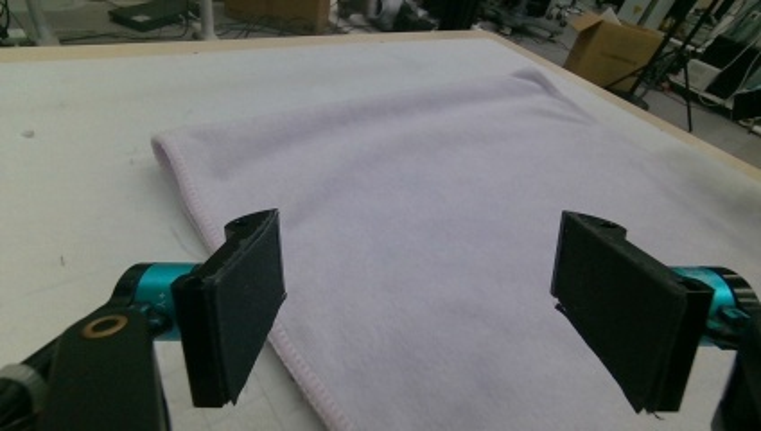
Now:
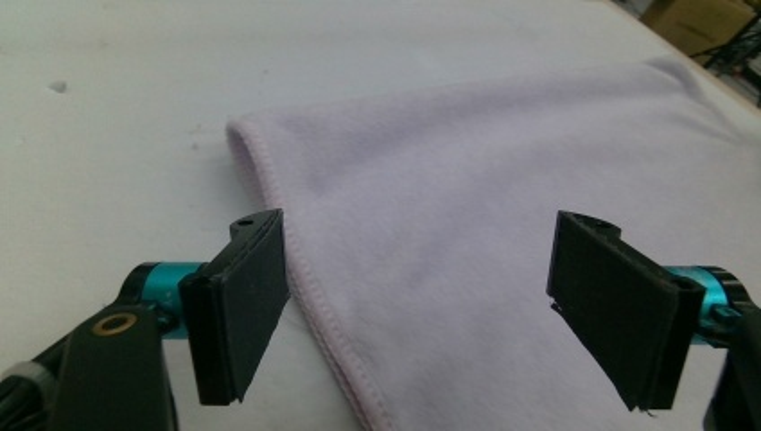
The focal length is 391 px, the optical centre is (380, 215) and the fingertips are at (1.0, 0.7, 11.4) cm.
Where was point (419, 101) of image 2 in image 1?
[303, 114]
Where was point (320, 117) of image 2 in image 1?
[222, 129]
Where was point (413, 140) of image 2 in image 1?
[301, 143]
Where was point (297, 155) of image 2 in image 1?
[204, 155]
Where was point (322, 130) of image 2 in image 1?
[224, 138]
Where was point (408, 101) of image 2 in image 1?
[294, 115]
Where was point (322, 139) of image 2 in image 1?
[224, 143]
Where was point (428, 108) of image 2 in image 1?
[311, 119]
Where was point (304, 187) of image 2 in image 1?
[211, 176]
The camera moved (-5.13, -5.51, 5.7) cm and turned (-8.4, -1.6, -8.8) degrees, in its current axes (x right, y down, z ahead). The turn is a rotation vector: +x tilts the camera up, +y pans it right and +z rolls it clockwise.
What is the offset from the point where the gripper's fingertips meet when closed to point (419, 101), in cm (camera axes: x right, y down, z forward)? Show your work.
Same point in image 1: (303, 114)
Lens distortion: small
Corrected for the turn = (303, 114) rotated by (8.4, 1.6, 8.8) degrees = (332, 40)
Disparity in x = 332 − 419 = -87 px
Pixels from centre = 332 − 380 = -48 px
Depth = (focal length × move right − pixels from centre × move ahead) / disparity = (391 × (-5.13) − (-48) × 5.7) / (-87) = (-2005.83 − (-273.6)) / (-87) = -1732.23 / (-87) = 19.9 cm
Right of the camera = (x − centre x) × depth / focal length = (419 − 380) × 19.9 / 391 = 2.0 cm
Down from the camera = (y − centre y) × depth / focal length = (101 − 215) × 19.9 / 391 = -5.8 cm
From the fingertips = (right, down, depth) − fingertips = (2.0, -5.8, 19.9) − (1.0, 0.7, 11.4) = (1.0, -6.5, 8.5) cm
Between the fingers? no
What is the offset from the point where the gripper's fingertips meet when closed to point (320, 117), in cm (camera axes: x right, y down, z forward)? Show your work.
Same point in image 1: (222, 129)
Lens distortion: small
Corrected for the turn = (222, 129) rotated by (8.4, 1.6, 8.8) degrees = (247, 44)
Disparity in x = 247 − 320 = -73 px
Pixels from centre = 247 − 380 = -133 px
Depth = (focal length × move right − pixels from centre × move ahead) / disparity = (391 × (-5.13) − (-133) × 5.7) / (-73) = (-2005.83 − (-758.1)) / (-73) = -1247.73 / (-73) = 17.1 cm
Right of the camera = (x − centre x) × depth / focal length = (320 − 380) × 17.1 / 391 = -2.6 cm
Down from the camera = (y − centre y) × depth / focal length = (117 − 215) × 17.1 / 391 = -4.3 cm
From the fingertips = (right, down, depth) − fingertips = (-2.6, -4.3, 17.1) − (1.0, 0.7, 11.4) = (-3.6, -5.0, 5.7) cm
Between the fingers? no
